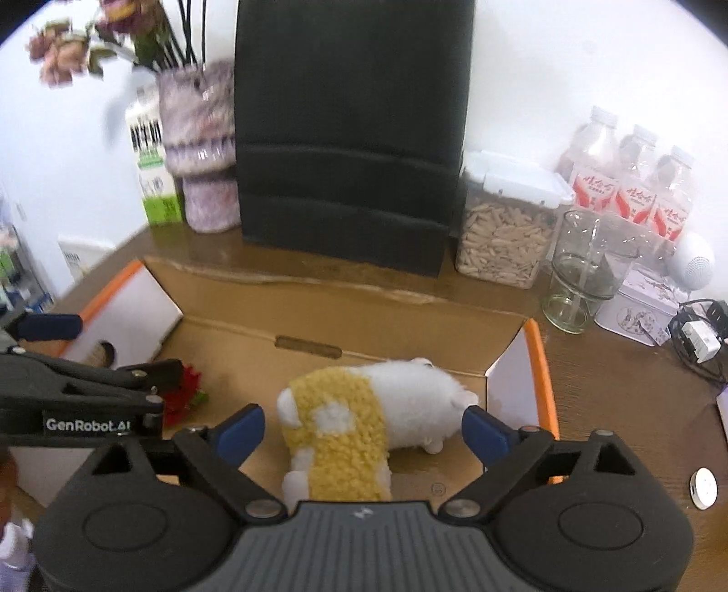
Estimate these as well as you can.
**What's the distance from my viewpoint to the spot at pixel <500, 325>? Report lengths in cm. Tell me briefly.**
In this image, the depth of the spot at pixel <500, 325> is roughly 22.8 centimetres.

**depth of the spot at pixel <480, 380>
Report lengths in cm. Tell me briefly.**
In camera coordinates, the spot at pixel <480, 380> has a depth of 25.9 centimetres.

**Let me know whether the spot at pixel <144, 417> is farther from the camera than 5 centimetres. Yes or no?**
yes

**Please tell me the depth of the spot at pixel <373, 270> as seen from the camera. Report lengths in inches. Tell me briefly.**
The spot at pixel <373, 270> sits 14.9 inches from the camera.

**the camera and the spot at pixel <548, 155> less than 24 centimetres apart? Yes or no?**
no

